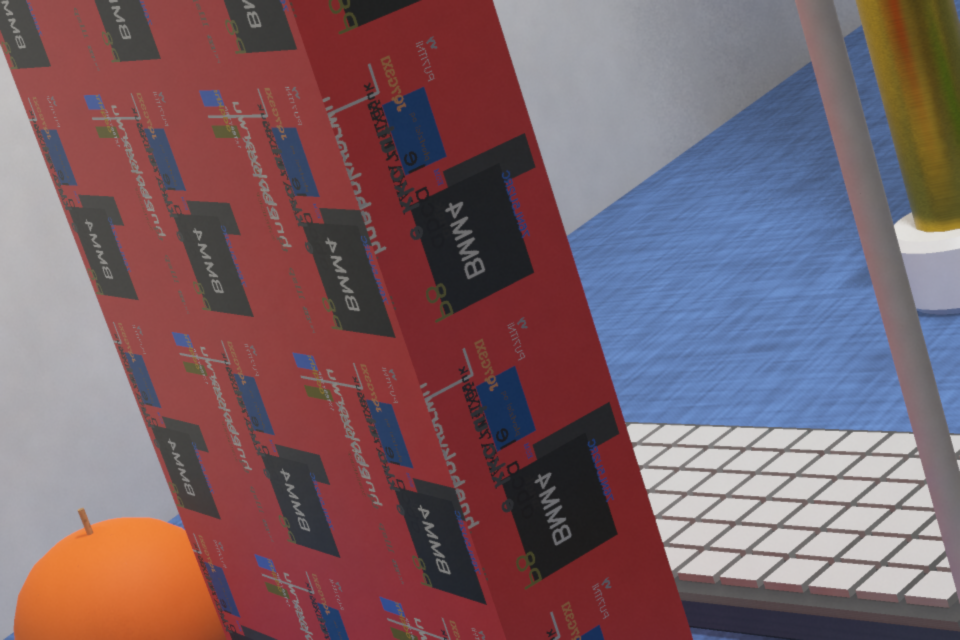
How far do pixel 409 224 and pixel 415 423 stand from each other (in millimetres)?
53

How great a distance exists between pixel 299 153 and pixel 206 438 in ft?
0.513

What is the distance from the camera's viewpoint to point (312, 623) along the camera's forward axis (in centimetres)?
67.2

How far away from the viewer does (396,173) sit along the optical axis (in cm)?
54.2

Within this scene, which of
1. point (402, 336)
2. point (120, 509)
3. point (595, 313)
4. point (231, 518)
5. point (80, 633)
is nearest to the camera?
point (402, 336)

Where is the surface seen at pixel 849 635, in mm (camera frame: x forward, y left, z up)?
(701, -118, -101)

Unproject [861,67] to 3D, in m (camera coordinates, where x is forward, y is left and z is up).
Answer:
(1.469, -0.256, 0.170)

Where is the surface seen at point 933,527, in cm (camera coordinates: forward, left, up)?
(73.0, -15.1, -6.9)

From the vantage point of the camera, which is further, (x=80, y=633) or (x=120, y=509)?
(x=120, y=509)

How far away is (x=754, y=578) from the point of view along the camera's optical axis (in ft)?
2.415

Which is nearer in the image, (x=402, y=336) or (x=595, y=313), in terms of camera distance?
(x=402, y=336)

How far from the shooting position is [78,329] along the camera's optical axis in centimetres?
99.8

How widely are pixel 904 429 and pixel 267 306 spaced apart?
346 millimetres

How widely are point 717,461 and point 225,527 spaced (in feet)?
0.744

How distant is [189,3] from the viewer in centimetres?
56.5

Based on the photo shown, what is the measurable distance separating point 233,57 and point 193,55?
0.073 feet

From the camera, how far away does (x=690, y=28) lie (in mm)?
1417

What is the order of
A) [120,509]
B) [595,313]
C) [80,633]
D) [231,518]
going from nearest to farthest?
[231,518] → [80,633] → [120,509] → [595,313]

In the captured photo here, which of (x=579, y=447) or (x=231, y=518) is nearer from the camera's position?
(x=579, y=447)

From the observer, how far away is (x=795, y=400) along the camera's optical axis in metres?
0.928

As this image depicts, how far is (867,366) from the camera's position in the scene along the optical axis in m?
0.939

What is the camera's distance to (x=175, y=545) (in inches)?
31.57

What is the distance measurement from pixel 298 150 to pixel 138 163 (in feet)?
0.325
